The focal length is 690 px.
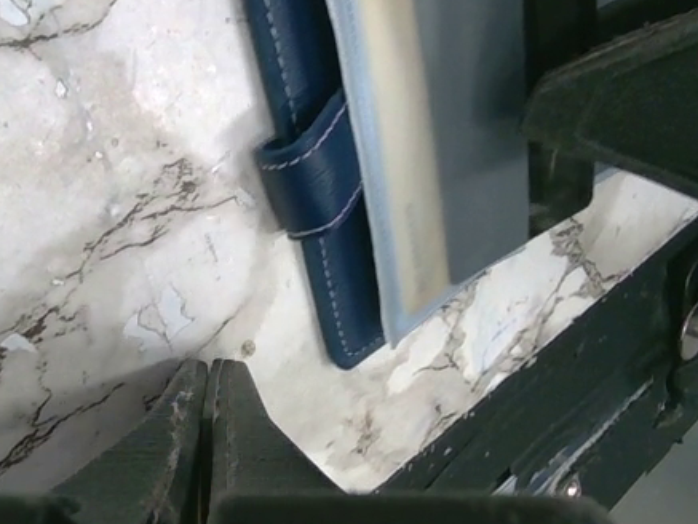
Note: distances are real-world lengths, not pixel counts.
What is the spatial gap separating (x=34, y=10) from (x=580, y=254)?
0.203m

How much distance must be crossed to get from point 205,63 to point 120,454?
7.7cm

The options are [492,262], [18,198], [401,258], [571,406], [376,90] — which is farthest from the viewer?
[571,406]

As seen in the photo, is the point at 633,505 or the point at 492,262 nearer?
the point at 492,262

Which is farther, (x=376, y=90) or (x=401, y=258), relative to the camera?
(x=401, y=258)

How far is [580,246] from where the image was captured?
0.256 metres

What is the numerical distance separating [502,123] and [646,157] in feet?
0.120

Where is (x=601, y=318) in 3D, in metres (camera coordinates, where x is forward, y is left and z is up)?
(0.285, -0.097, -0.022)

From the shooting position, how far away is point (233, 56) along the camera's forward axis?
13.5 centimetres

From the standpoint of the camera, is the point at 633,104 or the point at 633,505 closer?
the point at 633,104

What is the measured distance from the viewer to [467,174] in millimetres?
177

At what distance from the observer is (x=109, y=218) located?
0.409ft

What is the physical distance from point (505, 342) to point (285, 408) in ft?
0.310

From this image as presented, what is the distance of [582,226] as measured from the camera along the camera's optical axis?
0.830ft

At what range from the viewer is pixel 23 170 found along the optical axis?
111mm

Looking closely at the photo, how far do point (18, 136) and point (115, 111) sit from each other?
0.060 ft

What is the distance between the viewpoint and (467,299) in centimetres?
21.5

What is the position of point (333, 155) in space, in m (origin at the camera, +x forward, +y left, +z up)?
(0.143, 0.004, 0.022)

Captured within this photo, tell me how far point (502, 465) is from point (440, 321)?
82 millimetres

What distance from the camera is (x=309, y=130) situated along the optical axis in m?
0.140

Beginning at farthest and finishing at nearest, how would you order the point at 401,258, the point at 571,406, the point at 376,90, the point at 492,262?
the point at 571,406 → the point at 492,262 → the point at 401,258 → the point at 376,90

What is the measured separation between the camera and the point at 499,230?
0.194 meters

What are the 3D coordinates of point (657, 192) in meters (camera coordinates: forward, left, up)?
(0.288, -0.118, 0.027)
